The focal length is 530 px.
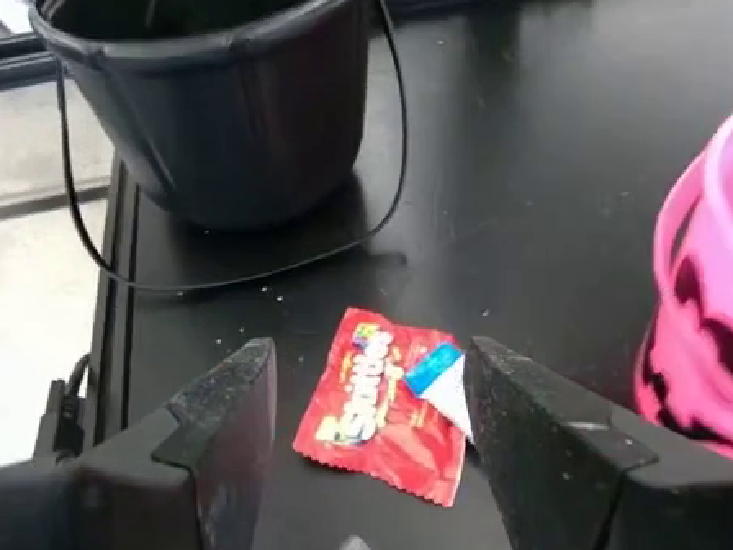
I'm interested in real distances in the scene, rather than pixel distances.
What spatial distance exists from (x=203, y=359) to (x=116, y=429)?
0.175 feet

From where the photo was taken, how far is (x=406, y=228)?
327mm

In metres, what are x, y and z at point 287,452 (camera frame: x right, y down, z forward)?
(-0.037, 0.081, 0.241)

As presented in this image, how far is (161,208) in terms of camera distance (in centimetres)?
31.5

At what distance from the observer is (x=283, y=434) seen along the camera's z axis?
0.246m

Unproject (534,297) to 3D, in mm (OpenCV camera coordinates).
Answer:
(89, 12, 291)

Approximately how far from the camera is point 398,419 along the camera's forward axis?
0.782 ft

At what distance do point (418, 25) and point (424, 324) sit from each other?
331 mm

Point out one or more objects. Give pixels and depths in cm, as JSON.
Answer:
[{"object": "red packet", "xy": [375, 405], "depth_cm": 24.2}]

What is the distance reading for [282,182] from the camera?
0.935 feet

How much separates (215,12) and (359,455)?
0.302 m

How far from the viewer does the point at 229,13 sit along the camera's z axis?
0.357 m

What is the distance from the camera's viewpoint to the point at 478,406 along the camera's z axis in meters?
0.101

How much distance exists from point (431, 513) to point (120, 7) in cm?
33.1

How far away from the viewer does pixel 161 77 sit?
0.715 feet

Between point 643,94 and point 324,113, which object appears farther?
point 643,94

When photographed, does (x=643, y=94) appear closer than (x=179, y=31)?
No

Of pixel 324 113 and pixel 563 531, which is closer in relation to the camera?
pixel 563 531
